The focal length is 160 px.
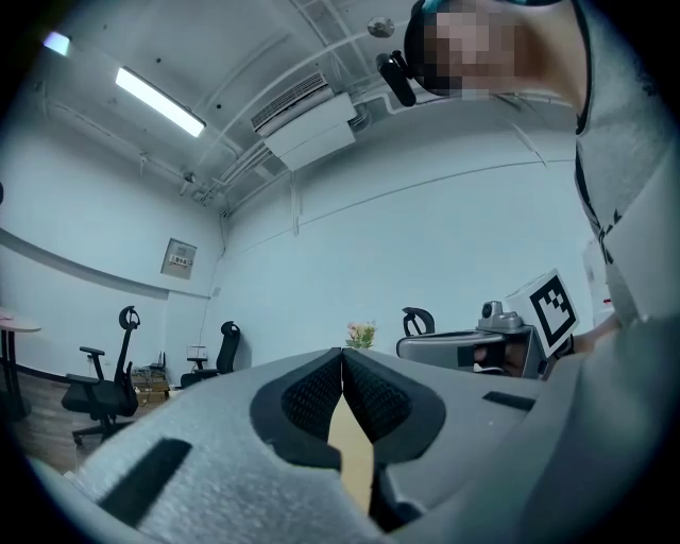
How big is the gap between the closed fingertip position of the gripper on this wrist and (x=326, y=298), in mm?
1264

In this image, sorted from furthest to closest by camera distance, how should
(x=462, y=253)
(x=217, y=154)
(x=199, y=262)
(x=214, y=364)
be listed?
(x=199, y=262)
(x=214, y=364)
(x=217, y=154)
(x=462, y=253)

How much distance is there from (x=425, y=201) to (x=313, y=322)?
138.9 centimetres

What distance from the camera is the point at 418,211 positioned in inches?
45.82

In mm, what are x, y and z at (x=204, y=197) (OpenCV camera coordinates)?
(-2327, -1252, 2170)

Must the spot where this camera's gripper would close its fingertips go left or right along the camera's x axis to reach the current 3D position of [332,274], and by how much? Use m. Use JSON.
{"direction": "left", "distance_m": 0.064}

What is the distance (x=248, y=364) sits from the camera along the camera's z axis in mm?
1616

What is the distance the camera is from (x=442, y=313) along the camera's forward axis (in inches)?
36.00

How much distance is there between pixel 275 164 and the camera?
214.4 centimetres

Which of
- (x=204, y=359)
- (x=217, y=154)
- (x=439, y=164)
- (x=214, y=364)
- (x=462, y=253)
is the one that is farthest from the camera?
(x=214, y=364)

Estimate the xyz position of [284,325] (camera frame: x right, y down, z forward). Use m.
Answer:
(-0.539, 0.566, 1.501)

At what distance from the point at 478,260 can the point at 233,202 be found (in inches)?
140.73

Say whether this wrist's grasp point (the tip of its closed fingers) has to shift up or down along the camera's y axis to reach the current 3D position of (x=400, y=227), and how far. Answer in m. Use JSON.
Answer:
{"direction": "up", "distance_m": 0.380}

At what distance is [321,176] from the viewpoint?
72.53 inches

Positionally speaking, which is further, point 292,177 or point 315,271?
point 292,177

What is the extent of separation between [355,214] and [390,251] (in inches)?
20.09

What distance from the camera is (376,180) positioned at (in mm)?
1432

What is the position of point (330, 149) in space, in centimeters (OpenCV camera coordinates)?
(-8.4, -134.6, 155.5)

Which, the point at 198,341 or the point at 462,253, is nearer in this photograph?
the point at 462,253

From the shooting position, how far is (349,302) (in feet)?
4.097

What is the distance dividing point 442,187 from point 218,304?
129.57 inches

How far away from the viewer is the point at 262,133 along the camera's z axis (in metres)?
1.328

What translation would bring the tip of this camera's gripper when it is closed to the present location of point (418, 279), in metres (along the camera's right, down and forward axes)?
(0.546, 0.024, 0.936)

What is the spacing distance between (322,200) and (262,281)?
1179 millimetres

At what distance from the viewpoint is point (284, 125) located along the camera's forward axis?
1273 mm

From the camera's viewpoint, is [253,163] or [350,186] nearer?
[350,186]

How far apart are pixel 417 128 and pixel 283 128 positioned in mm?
1464
